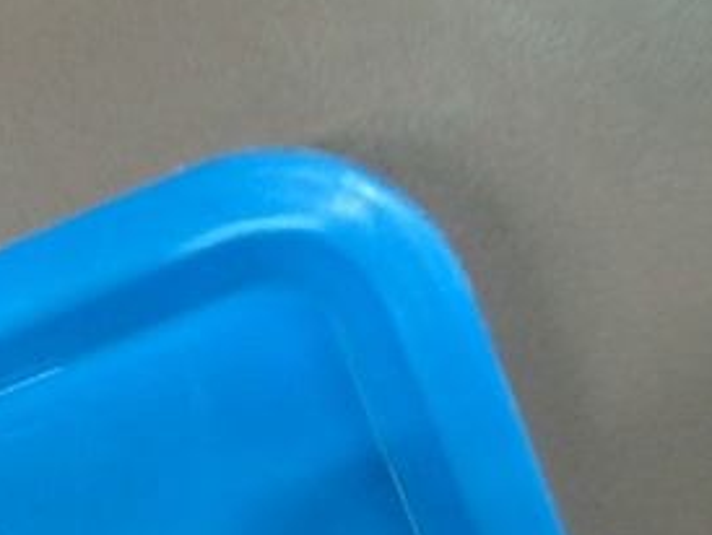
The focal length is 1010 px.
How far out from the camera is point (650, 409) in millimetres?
214

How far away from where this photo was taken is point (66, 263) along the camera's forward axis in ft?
0.570

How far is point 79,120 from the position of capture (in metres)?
0.207

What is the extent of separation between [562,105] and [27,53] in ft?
0.357

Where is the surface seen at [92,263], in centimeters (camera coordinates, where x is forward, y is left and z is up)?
(17.5, 4.6, 0.1)

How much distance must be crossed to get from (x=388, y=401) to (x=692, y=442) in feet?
0.215

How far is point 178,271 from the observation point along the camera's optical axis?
7.15 inches

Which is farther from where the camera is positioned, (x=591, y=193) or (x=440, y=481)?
(x=591, y=193)

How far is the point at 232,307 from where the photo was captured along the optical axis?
0.206 metres

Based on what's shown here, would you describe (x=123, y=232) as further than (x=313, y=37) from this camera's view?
No

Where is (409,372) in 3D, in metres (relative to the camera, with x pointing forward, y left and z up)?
(0.182, -0.009, -0.019)

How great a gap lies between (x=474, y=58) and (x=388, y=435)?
0.077m

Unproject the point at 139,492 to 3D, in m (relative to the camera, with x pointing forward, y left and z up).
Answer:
(0.206, 0.046, -0.048)

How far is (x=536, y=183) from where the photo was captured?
0.212m

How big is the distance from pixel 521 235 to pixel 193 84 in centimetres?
7.3

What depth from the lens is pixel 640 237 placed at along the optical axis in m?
0.213

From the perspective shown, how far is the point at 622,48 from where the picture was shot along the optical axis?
21.2 centimetres

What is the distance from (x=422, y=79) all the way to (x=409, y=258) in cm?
4.7

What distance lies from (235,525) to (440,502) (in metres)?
0.047

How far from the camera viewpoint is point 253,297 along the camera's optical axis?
206 mm

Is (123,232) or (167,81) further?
(167,81)
